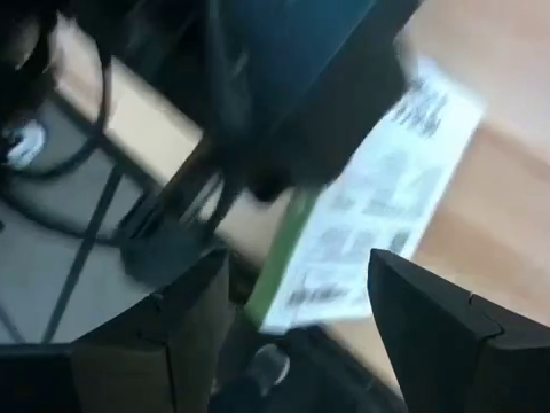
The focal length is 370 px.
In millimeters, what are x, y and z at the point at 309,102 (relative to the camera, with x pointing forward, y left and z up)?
(92, -8, 25)

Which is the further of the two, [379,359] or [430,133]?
[379,359]

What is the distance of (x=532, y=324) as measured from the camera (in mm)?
66

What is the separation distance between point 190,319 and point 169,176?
0.742ft

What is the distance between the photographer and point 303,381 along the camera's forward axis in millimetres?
229

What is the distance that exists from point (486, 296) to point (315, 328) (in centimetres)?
9.4

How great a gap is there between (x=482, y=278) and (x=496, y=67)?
0.101 metres

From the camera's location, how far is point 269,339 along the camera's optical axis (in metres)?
0.238

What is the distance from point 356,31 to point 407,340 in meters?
0.071

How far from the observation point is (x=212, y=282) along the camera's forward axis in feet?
0.271

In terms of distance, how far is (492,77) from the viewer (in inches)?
7.03

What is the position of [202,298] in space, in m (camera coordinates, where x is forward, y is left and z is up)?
(0.075, 0.015, -0.019)

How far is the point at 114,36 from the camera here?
112 millimetres

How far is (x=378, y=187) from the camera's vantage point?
16.4 centimetres

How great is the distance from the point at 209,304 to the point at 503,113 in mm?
169

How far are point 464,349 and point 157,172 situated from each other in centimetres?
25.8

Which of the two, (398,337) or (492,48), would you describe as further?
(492,48)

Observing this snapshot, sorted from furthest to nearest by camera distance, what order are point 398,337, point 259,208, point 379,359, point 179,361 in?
point 259,208 → point 379,359 → point 398,337 → point 179,361

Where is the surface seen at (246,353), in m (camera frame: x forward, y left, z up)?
(0.246, 0.019, -0.097)

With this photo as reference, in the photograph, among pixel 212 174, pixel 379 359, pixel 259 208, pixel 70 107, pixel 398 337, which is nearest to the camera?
pixel 398 337

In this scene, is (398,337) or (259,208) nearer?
(398,337)

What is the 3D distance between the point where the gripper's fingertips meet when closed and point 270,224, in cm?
13.0

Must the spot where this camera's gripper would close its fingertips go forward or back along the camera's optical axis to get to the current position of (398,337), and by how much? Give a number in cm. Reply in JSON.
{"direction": "back", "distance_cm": 2.1}

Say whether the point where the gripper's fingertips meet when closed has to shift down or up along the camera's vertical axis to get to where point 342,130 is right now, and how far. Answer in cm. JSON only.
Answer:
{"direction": "up", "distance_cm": 4.0}

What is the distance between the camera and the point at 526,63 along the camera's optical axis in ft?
0.565

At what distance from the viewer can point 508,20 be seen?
175 millimetres

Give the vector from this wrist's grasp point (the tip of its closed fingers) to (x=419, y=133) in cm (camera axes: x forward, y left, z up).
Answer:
(5.9, -5.6, 5.1)
